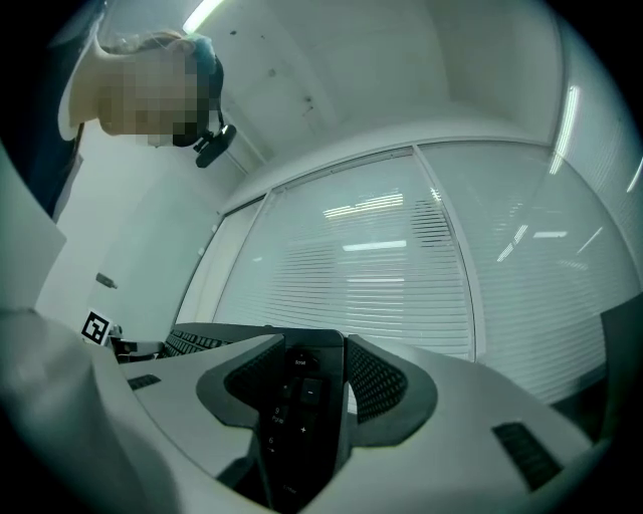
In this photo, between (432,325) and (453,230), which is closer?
(432,325)

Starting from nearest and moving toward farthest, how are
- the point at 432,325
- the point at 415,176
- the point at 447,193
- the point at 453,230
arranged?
the point at 432,325
the point at 453,230
the point at 447,193
the point at 415,176

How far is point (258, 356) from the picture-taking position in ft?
0.24

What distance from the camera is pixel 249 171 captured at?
216.0cm

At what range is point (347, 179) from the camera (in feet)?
3.00

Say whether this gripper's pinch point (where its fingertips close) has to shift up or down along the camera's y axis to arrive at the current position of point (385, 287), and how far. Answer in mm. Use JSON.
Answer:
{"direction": "down", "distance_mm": 38}

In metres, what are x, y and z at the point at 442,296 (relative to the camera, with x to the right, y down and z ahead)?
(0.365, 0.109, 0.374)

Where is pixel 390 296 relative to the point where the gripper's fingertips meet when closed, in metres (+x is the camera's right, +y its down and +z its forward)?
(0.231, 0.063, 0.345)

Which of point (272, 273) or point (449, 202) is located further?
point (272, 273)

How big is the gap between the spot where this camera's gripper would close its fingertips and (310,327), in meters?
0.45

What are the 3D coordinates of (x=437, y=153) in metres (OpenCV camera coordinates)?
(0.702, -0.641, 0.661)

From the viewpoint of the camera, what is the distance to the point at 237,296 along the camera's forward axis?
0.79 m

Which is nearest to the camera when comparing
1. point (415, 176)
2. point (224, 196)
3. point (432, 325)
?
point (432, 325)

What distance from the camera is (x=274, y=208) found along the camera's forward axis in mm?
1146

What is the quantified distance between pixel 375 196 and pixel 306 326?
2.245ft

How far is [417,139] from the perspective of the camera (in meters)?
0.78

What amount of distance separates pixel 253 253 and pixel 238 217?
936 millimetres

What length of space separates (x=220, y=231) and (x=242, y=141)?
57.81 inches

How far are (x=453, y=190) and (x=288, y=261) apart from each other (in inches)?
33.27

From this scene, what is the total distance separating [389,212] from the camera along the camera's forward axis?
2.060 ft

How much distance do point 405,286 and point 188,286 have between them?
78.25 inches

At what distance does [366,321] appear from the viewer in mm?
446

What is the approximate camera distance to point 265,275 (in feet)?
2.53

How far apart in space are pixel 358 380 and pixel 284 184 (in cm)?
142.5

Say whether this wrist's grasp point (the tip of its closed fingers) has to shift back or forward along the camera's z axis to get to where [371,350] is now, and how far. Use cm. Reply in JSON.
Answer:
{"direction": "back", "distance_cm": 3.0}

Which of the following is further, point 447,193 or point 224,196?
point 224,196

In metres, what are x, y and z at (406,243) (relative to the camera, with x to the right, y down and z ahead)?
(0.320, -0.062, 0.517)
